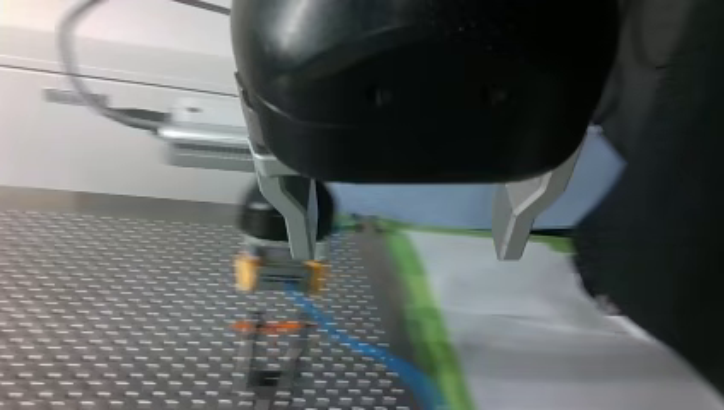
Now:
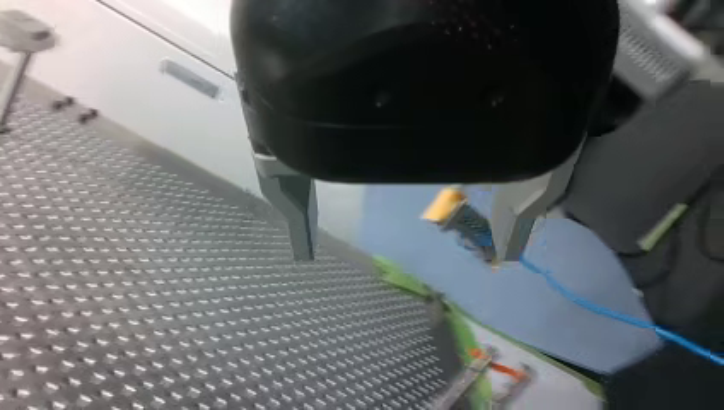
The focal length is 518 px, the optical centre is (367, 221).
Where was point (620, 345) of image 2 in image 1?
[578, 192]
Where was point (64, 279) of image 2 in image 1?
out of view
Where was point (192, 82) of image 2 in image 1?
[79, 100]
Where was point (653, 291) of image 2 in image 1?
[604, 123]
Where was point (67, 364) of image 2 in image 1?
out of view
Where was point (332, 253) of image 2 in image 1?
hidden
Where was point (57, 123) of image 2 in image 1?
out of view
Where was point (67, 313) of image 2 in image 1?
out of view
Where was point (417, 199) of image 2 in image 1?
hidden
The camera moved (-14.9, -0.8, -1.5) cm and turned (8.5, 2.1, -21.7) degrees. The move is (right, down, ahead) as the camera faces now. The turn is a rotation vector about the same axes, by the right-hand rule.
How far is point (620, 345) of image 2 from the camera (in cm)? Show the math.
Same point in image 1: (578, 192)
Lens distortion: small
Corrected for the turn = (578, 192) rotated by (-8.5, -2.1, 21.7) degrees = (541, 344)
Parallax in x = 541 - 620 = -79 px
Pixels from centre = 541 - 367 = 174 px
Depth = (focal length * move right - pixels from centre * move ahead) / parallax = (518 * (-14.9) - 174 * (-1.5)) / (-79) = (-7718.2 - (-261)) / (-79) = -7457.2 / (-79) = 94.4 cm
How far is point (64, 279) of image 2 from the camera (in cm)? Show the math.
Same point in image 1: out of view, so can't triangulate
Depth by eye: about 38.0 cm
